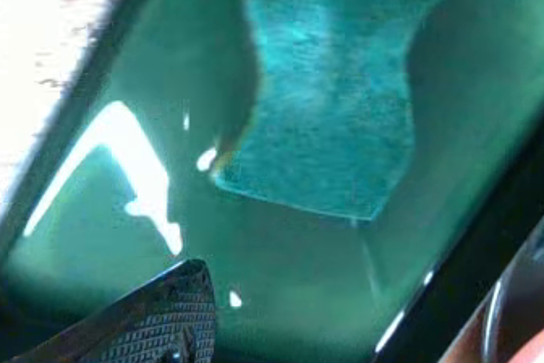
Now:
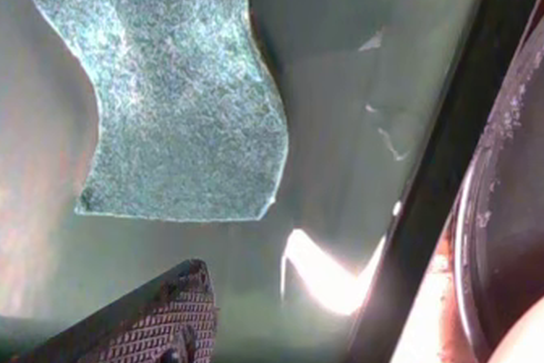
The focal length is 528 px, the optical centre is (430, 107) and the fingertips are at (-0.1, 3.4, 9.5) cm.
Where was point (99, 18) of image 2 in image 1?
[308, 18]
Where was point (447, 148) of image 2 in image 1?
[527, 181]
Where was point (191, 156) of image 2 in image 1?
[334, 153]
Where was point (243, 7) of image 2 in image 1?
[414, 33]
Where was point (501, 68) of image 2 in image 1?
out of view
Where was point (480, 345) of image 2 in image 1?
[491, 362]
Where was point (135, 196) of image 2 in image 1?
[273, 181]
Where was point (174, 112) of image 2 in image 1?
[336, 112]
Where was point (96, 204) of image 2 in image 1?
[236, 181]
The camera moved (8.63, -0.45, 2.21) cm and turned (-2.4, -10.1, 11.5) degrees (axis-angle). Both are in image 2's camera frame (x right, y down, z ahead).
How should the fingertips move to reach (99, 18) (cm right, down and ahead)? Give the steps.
Same point in image 1: (308, 18)
Lens distortion: small
Corrected for the turn = (308, 18) rotated by (2.4, 10.1, -11.5) degrees = (385, 14)
Disparity in x = 385 - 99 = 286 px
Pixels from centre = 385 - 430 = -45 px
Depth = (focal length * move right - pixels from centre * move ahead) / disparity = (528 * 8.63 - (-45) * 2.21) / 286 = (4556.64 - (-99.45)) / 286 = 4656.09 / 286 = 16.3 cm
Right of the camera = (x - centre x) * depth / focal length = (99 - 430) * 16.3 / 528 = -10.2 cm
Down from the camera = (y - centre y) * depth / focal length = (18 - 107) * 16.3 / 528 = -2.7 cm
From the fingertips = (right, down, depth) - fingertips = (-10.2, -2.7, 16.3) - (-0.1, 3.4, 9.5) = (-10.1, -6.1, 6.8) cm
Would the fingertips close on that exact spot? no
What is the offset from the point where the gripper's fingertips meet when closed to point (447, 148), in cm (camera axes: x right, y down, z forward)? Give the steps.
Same point in image 1: (527, 181)
Lens distortion: small
Corrected for the turn = (527, 181) rotated by (2.4, 10.1, -11.5) degrees = (638, 131)
Disparity in x = 638 - 447 = 191 px
Pixels from centre = 638 - 430 = 208 px
Depth = (focal length * move right - pixels from centre * move ahead) / disparity = (528 * 8.63 - 208 * 2.21) / 191 = (4556.64 - 459.68) / 191 = 4096.96 / 191 = 21.5 cm
Right of the camera = (x - centre x) * depth / focal length = (447 - 430) * 21.5 / 528 = 0.7 cm
Down from the camera = (y - centre y) * depth / focal length = (148 - 107) * 21.5 / 528 = 1.7 cm
From the fingertips = (right, down, depth) - fingertips = (0.7, 1.7, 21.5) - (-0.1, 3.4, 9.5) = (0.8, -1.7, 12.0) cm
Would the fingertips close on that exact spot? no
